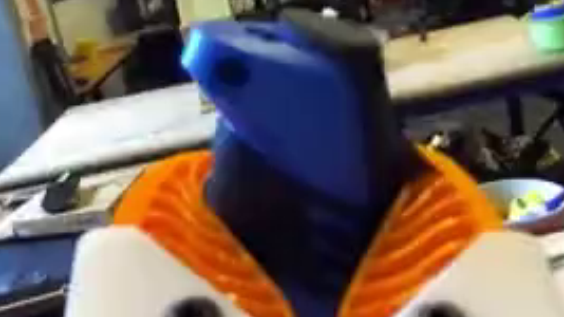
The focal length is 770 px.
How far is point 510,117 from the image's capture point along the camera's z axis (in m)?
2.724

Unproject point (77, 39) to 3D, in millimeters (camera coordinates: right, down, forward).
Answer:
(-933, -548, 3526)

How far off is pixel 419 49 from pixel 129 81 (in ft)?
5.994

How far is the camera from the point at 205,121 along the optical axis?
1769 millimetres

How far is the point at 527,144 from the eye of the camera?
7.516ft

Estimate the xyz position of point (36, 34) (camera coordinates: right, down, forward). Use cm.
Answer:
(-89.6, -45.6, 283.7)

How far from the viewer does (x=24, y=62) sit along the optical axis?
8.730ft

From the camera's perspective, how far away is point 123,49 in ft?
11.563

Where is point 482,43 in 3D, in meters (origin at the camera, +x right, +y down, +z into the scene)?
(0.528, -0.303, 1.997)

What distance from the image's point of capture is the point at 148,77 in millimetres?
3603

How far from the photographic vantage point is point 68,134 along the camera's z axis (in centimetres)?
193.3

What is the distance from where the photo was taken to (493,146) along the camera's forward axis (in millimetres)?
2232

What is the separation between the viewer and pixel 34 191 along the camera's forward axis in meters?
1.567
